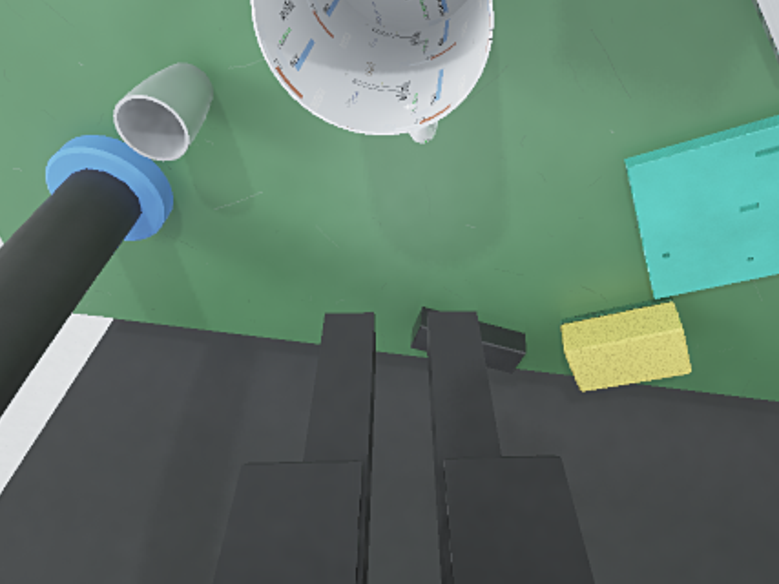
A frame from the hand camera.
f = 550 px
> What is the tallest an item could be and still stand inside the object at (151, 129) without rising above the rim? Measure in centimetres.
5 centimetres.
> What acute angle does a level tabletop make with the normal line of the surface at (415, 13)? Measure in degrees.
90°.
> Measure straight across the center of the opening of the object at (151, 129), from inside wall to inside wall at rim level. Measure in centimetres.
4 centimetres.
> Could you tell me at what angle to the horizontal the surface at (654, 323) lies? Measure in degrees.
89°.
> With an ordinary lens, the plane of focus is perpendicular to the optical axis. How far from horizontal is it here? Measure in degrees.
47°.
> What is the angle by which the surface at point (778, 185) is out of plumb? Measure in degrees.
90°.
